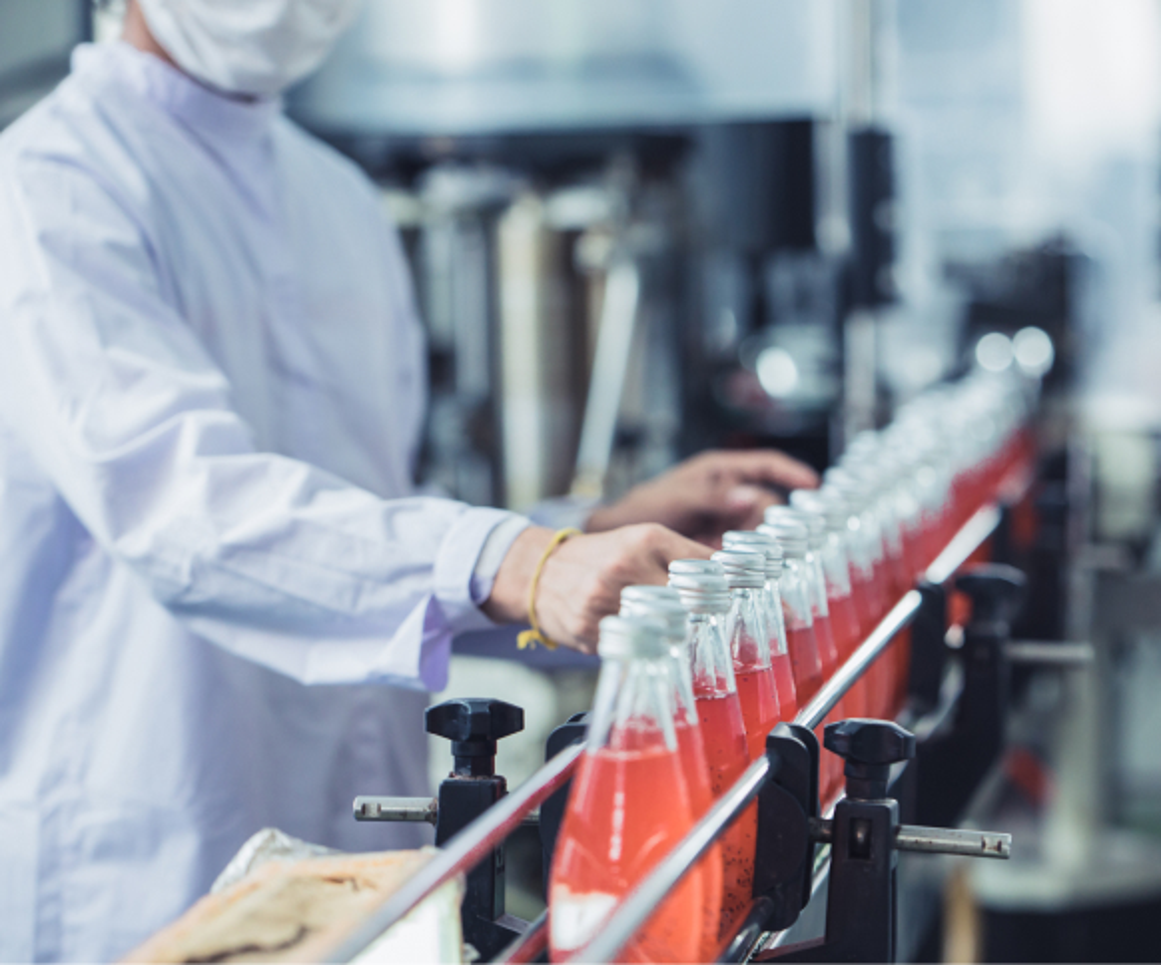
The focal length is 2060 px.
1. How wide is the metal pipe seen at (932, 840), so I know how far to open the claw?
12 mm
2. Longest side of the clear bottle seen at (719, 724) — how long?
170 mm
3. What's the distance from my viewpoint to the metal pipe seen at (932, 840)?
959 mm
